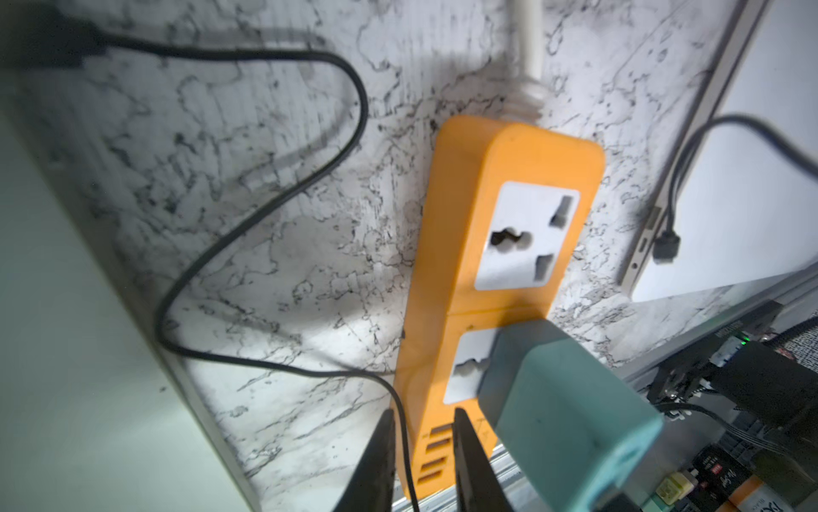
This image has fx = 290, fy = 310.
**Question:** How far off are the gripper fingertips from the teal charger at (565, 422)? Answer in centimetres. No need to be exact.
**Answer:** It's 5 centimetres.

